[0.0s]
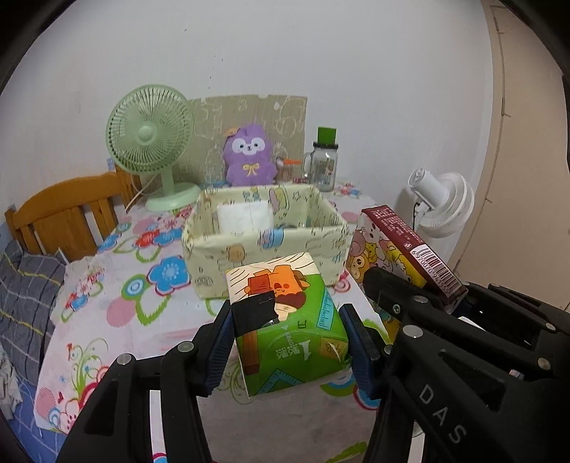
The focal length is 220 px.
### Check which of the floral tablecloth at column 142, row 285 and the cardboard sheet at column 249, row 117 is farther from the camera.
the cardboard sheet

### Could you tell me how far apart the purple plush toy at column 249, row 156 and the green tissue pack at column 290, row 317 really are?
53.9 cm

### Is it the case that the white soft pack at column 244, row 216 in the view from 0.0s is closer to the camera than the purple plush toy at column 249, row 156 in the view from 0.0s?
yes

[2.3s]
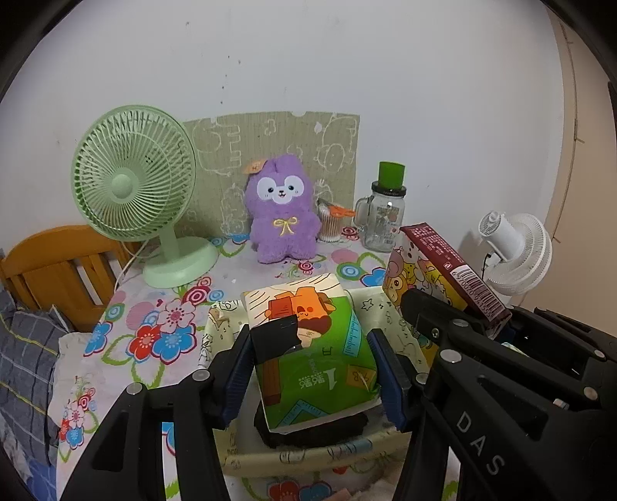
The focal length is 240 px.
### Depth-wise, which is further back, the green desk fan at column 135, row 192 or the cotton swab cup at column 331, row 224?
the cotton swab cup

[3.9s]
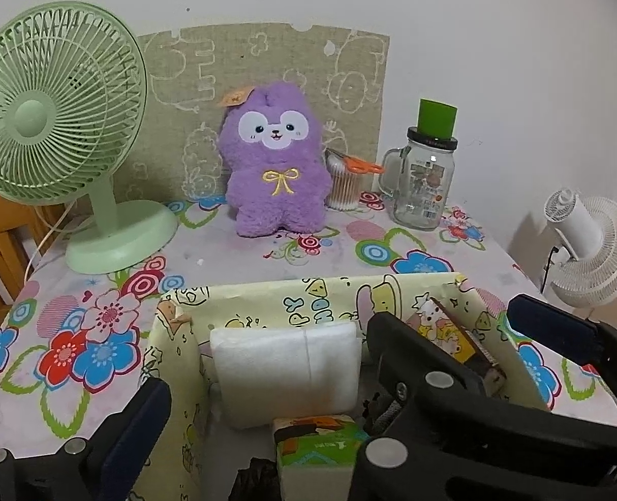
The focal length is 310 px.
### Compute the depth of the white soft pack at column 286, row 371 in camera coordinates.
17.1 cm

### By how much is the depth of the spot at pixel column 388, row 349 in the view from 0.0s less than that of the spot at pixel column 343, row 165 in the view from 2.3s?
44.9 cm

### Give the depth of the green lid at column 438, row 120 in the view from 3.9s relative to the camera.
36.8 cm

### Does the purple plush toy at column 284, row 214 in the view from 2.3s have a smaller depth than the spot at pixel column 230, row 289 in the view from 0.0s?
no

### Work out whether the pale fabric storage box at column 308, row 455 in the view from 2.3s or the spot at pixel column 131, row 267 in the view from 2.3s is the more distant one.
the spot at pixel column 131, row 267 in the view from 2.3s

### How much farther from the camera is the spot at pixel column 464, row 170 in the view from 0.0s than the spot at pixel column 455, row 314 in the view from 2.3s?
76.5 cm

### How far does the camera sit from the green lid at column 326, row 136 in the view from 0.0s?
53.8 cm

